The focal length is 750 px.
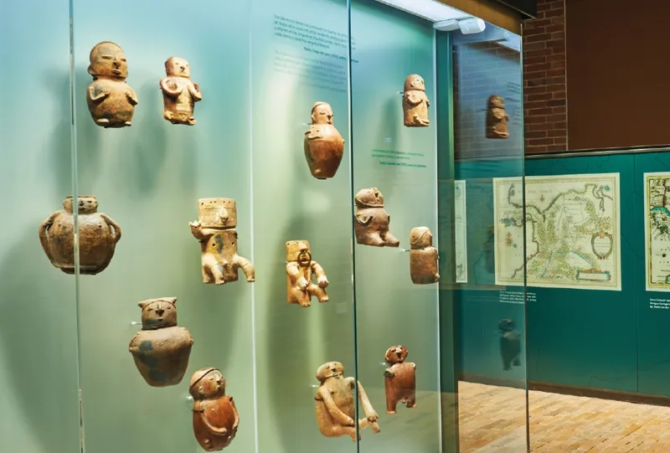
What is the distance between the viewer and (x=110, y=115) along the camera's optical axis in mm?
2406

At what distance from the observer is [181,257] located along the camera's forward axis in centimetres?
279

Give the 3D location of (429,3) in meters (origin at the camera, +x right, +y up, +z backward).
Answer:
(0.46, 1.08, -3.66)

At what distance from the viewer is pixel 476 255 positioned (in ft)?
13.1

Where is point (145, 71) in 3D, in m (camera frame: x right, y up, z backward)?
(-0.67, 0.55, -2.67)

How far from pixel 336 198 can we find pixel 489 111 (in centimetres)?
131

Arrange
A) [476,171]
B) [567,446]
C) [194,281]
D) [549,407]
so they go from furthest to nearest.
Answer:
[549,407] → [567,446] → [476,171] → [194,281]

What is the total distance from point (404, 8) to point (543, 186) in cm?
323

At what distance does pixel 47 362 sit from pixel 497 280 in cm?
253

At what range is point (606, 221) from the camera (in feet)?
20.2

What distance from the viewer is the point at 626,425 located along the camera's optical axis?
17.4ft

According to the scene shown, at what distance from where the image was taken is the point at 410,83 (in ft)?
12.0

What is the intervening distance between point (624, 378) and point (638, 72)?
10.4 ft

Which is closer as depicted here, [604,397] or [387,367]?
[387,367]

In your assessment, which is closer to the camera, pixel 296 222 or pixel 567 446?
pixel 296 222

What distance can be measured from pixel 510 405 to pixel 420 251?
1.19 meters

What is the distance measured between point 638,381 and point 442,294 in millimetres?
2924

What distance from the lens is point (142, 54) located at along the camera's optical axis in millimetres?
2666

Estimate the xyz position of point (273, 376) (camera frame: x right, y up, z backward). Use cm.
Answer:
(-26, -62, -313)

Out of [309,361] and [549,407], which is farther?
[549,407]

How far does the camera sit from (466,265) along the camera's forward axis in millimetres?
3984

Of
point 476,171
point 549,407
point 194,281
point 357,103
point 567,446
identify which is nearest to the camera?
point 194,281

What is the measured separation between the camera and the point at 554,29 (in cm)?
791
